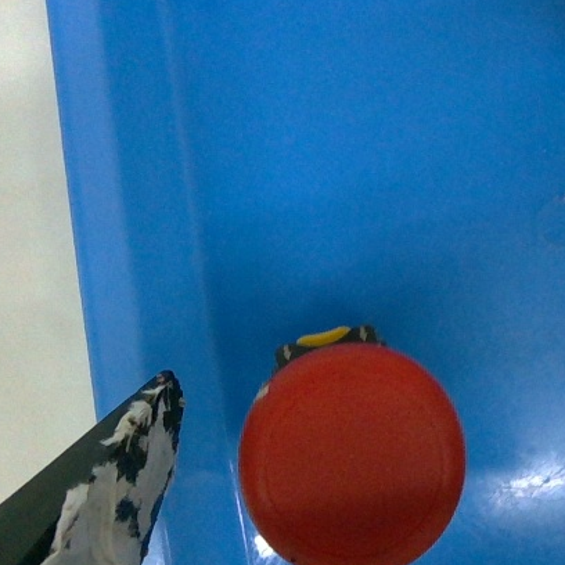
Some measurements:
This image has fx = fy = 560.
Question: The red button located at (352, 461), relative to the gripper: left side or right side?
Answer: left

Question: pointing at the shallow blue tray located at (369, 125): required horizontal and vertical move
Give it in inches. Number only. Use signs: + is right and up.
Answer: (-0.3, 0.7)

